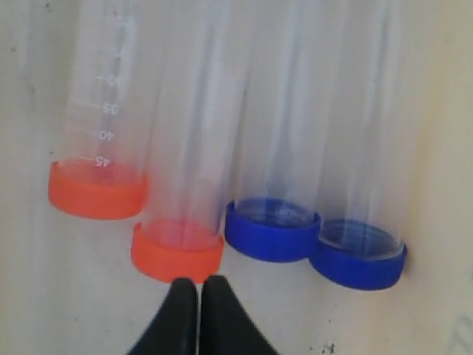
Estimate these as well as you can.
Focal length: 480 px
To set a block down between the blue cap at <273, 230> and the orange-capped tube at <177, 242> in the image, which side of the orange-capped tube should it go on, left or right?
Right
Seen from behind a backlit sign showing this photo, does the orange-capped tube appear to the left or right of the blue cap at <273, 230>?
Right
